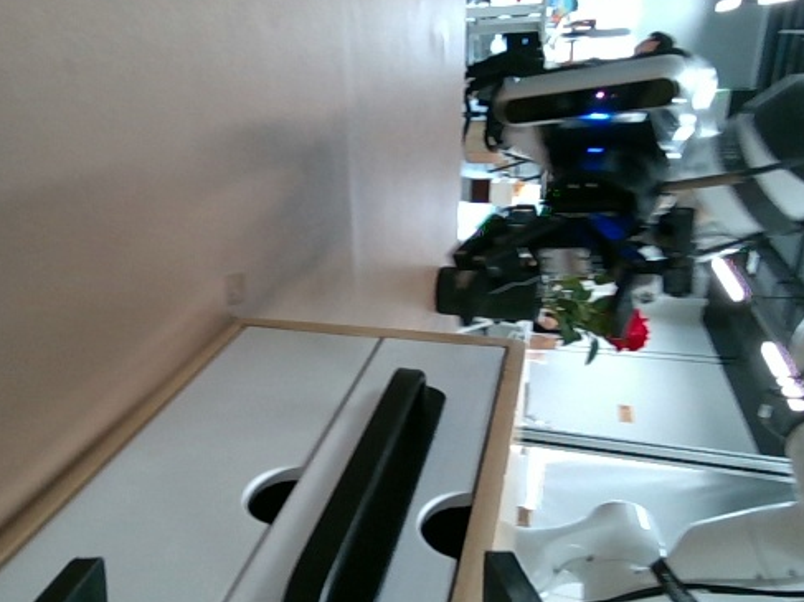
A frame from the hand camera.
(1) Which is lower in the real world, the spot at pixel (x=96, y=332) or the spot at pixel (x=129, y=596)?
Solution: spot at pixel (x=96, y=332)
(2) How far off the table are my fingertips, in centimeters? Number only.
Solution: 16.4
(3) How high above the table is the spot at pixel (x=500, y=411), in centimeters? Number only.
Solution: 19.9
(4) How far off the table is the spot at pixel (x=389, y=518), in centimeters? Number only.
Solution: 16.4
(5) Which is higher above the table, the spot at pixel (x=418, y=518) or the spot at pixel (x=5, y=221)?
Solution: spot at pixel (x=418, y=518)
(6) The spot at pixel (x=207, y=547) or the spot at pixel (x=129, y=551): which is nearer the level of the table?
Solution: spot at pixel (x=129, y=551)
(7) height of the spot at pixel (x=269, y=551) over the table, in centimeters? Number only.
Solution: 11.9
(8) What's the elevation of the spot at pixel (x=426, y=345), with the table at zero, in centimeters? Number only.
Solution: 14.5
